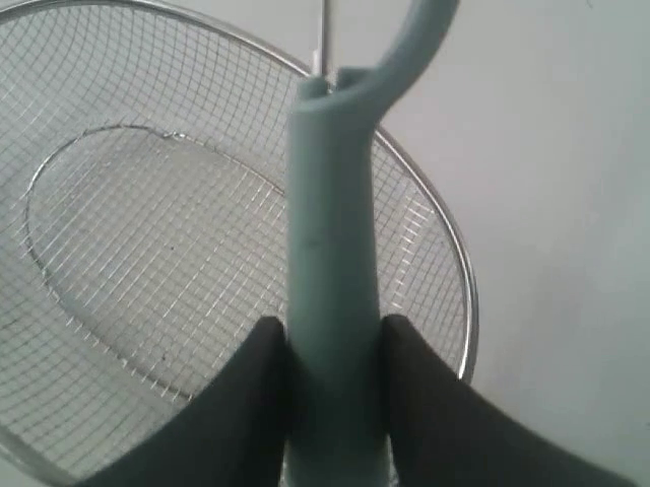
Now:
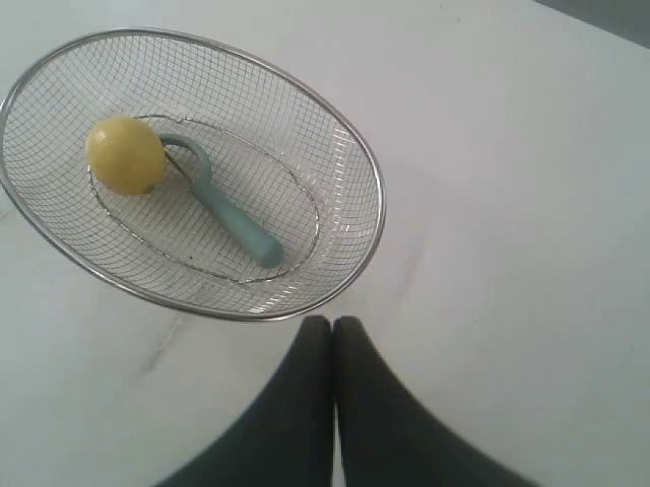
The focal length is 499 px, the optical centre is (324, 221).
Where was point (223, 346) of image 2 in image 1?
out of view
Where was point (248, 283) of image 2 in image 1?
hidden
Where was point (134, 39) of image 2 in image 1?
[102, 10]
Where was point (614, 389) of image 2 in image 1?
out of view
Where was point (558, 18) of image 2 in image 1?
out of view
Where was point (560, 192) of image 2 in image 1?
out of view
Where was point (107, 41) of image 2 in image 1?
[62, 11]
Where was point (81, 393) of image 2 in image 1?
out of view
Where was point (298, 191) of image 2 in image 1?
hidden
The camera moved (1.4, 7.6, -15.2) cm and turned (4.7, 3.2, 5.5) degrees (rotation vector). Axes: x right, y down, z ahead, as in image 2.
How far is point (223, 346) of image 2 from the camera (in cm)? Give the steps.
Same point in image 1: out of view, so can't triangulate
Estimated depth ≈ 39.6 cm
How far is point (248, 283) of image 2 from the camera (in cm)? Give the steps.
Same point in image 1: hidden, so can't triangulate
Estimated depth ≈ 41.4 cm
